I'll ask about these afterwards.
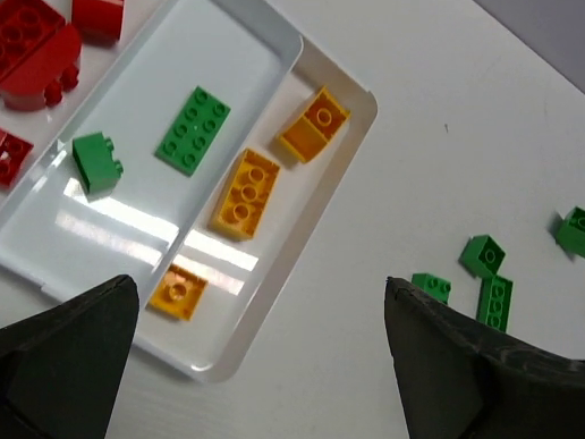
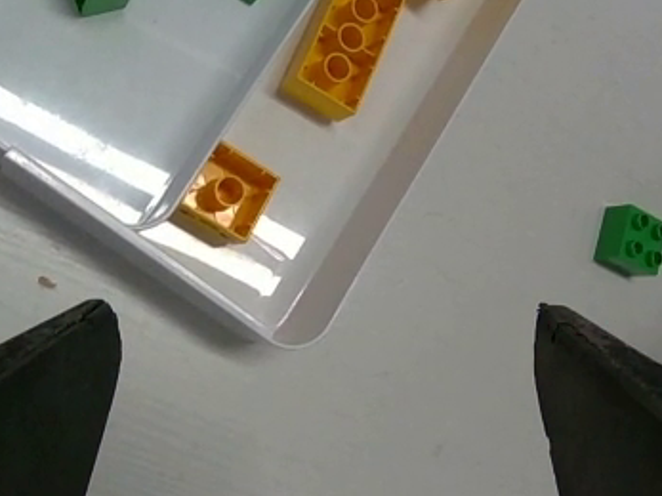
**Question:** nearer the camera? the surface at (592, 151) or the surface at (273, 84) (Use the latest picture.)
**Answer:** The surface at (273, 84)

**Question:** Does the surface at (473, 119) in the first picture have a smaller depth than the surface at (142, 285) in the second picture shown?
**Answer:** No

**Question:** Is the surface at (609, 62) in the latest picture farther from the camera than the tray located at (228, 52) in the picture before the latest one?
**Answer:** Yes

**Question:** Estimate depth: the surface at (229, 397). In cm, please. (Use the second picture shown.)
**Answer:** 32.6cm

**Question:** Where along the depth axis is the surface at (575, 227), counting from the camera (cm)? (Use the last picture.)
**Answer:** 41.6cm

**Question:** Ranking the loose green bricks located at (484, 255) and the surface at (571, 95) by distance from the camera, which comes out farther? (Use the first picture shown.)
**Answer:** The surface at (571, 95)

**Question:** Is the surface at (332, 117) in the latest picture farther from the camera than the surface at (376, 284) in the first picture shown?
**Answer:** No

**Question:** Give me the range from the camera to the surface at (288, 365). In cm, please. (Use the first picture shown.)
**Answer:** 36.1cm

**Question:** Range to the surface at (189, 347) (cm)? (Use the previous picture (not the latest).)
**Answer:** 32.5cm

